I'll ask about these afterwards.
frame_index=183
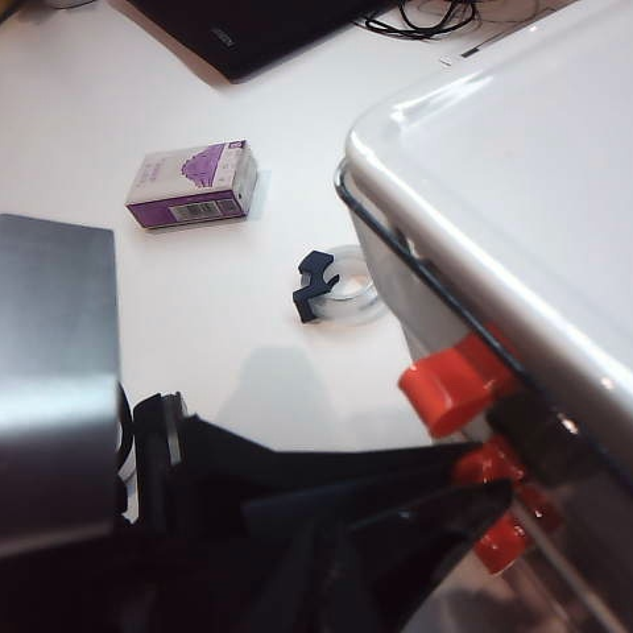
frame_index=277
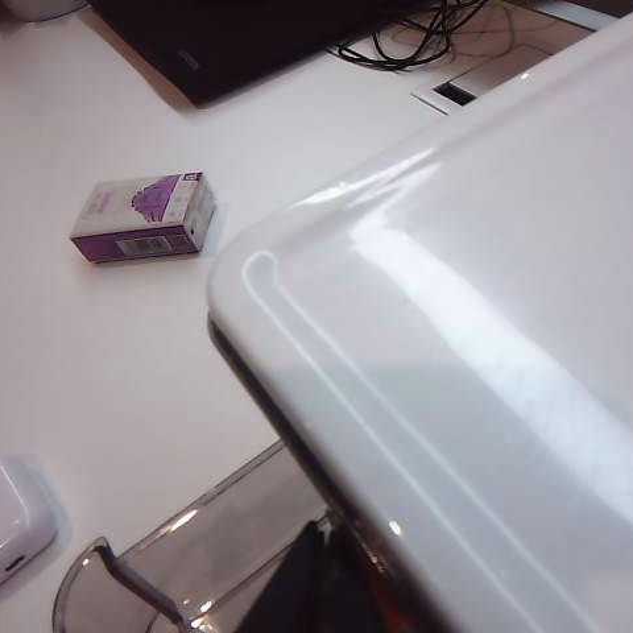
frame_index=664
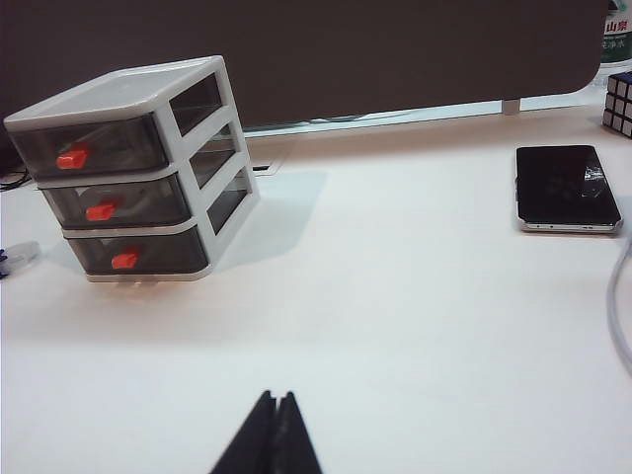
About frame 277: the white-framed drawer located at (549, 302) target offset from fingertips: right 37 mm, then up 29 mm, then forward 28 mm
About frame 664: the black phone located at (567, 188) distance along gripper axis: 313 mm
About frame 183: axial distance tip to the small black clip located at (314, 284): 219 mm
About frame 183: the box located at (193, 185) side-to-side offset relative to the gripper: left 120 mm
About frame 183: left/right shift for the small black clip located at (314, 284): left 33 mm
